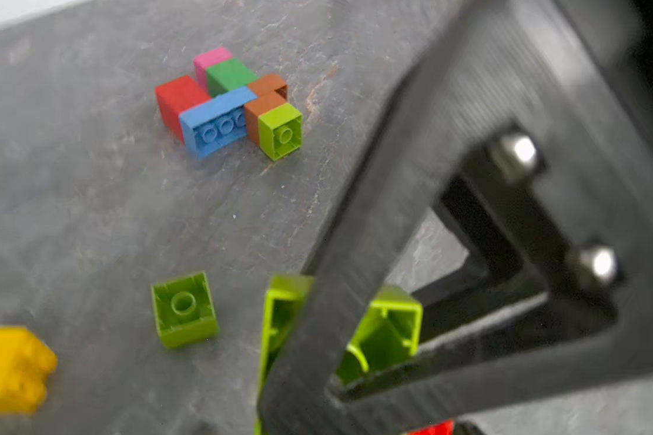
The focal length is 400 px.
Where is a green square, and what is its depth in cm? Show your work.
Position in the image: (185, 319)
Opposite edges: (175, 279), (191, 342)
Span in pixels = sqrt((191 - 175)**2 + (342 - 279)**2) = 65 px
True span ~ 3.7 cm
Distance = focal length * true span / span in pixels = 400 * 3.7 / 65 = 22.8 cm
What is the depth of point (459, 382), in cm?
7.0
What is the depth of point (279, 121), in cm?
31.7
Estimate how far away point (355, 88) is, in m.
0.410
